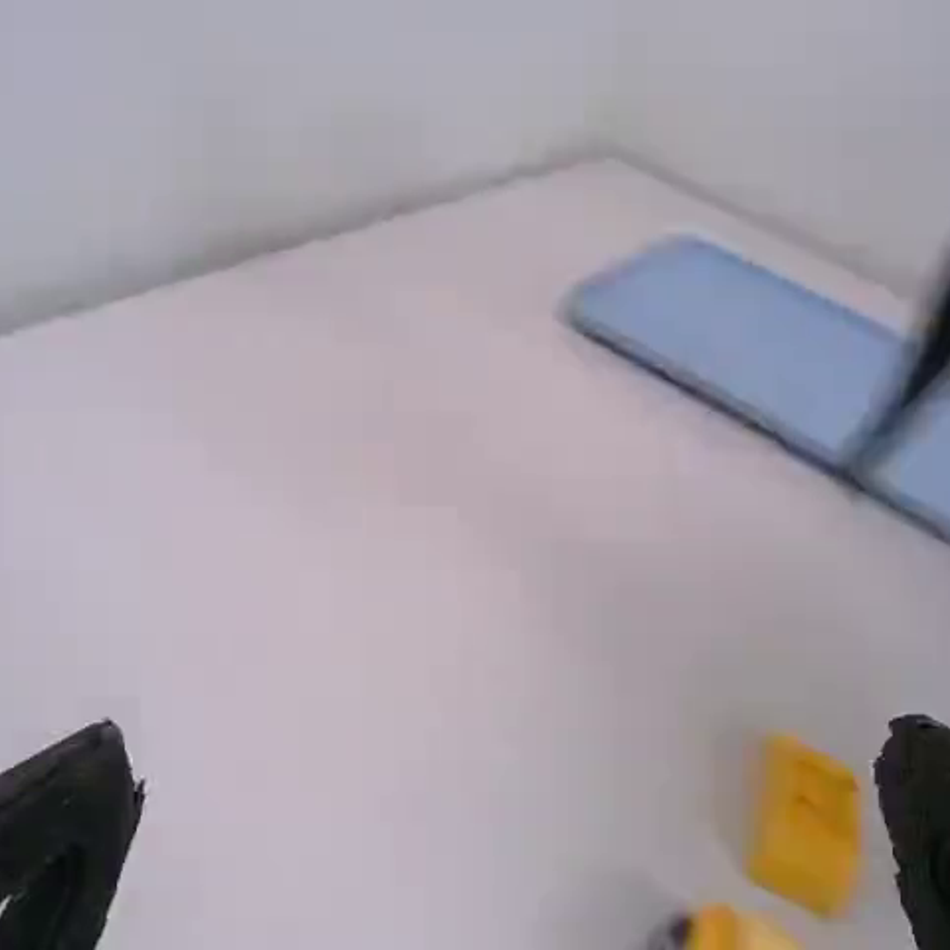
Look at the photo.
how far ahead of the gripper tips is the orange-yellow block at [802, 859] along its axis
No need to be exact. To be level with the orange-yellow block at [802, 859], the gripper must still advance 112 millimeters.
Which way should the end effector shift to line up with the orange-yellow block at [802, 859], left or right? Aligning the TCP with the orange-yellow block at [802, 859] requires a shift to the right.
